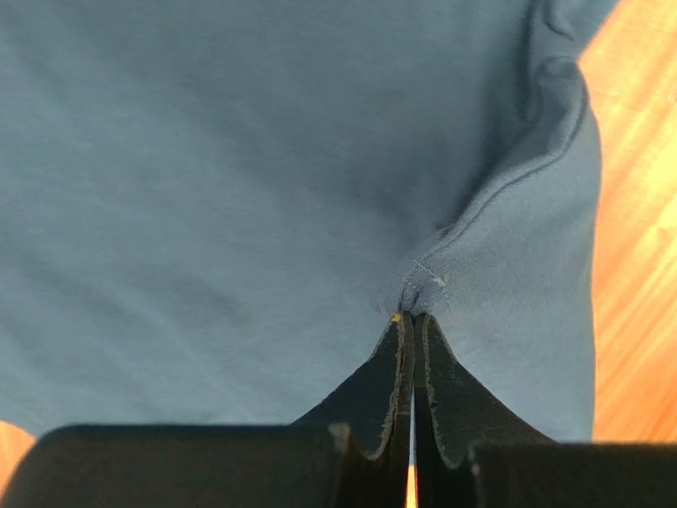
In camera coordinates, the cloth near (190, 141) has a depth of 20.1 cm.
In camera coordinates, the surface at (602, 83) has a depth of 17.2 cm.
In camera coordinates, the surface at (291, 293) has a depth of 23.2 cm.
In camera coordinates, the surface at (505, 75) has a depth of 17.1 cm.
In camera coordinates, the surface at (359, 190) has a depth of 20.2 cm.
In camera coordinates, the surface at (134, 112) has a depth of 19.8 cm.
